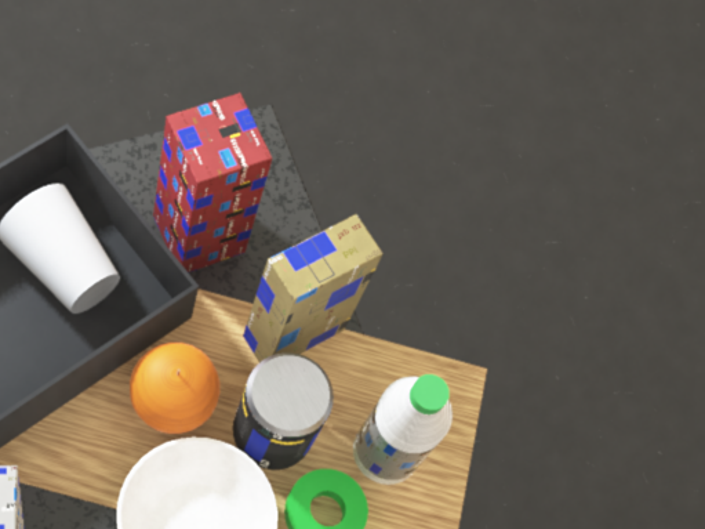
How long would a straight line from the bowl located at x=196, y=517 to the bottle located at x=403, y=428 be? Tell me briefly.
The distance is about 0.21 m.
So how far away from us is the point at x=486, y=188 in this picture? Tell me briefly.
Somewhere near 2.13 m.
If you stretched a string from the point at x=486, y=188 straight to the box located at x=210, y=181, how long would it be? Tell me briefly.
My estimate is 1.06 m.
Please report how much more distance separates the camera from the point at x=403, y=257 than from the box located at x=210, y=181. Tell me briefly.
The point at x=403, y=257 is 0.93 m farther back.
